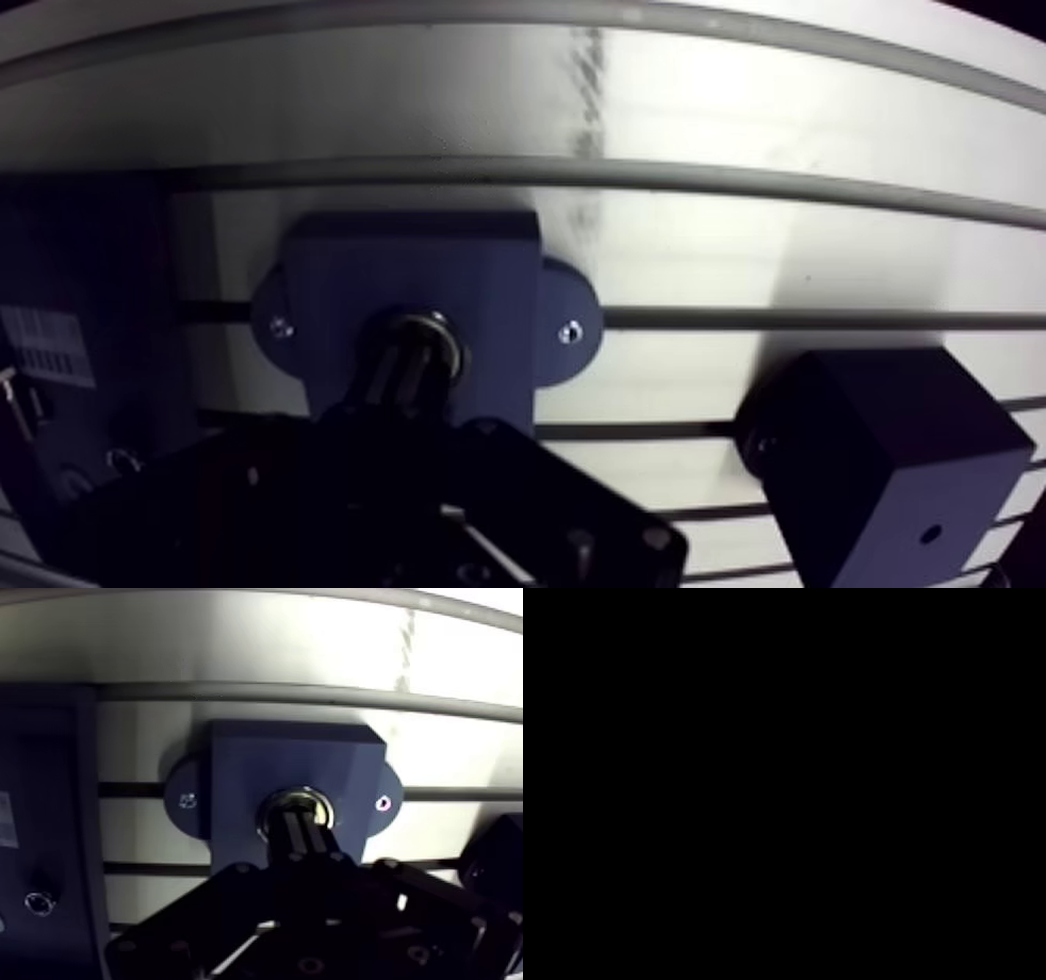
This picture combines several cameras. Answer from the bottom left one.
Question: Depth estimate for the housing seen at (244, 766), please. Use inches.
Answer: approx. 6.6 inches

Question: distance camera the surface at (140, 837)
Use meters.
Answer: approx. 0.207 meters

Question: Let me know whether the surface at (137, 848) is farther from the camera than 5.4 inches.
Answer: yes

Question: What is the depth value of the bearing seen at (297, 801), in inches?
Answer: approx. 6.9 inches

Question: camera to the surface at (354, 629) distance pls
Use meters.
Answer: approx. 0.169 meters

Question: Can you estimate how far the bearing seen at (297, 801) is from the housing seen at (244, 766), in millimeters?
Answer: approx. 28 millimeters

